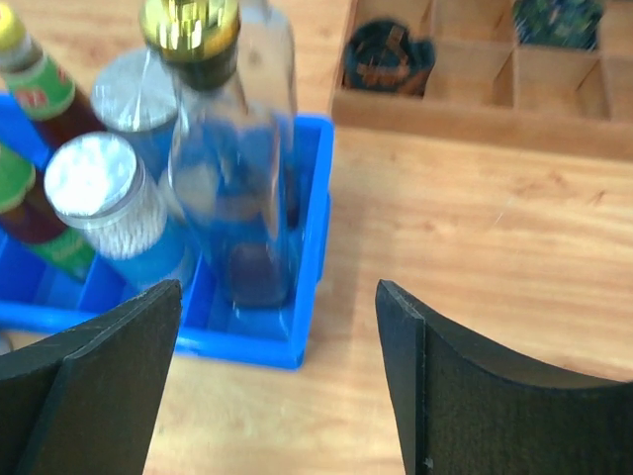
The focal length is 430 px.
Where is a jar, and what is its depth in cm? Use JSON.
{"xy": [101, 188], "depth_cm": 24.7}
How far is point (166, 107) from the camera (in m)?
0.269
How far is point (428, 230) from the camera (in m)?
0.396
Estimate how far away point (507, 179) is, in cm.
41.5
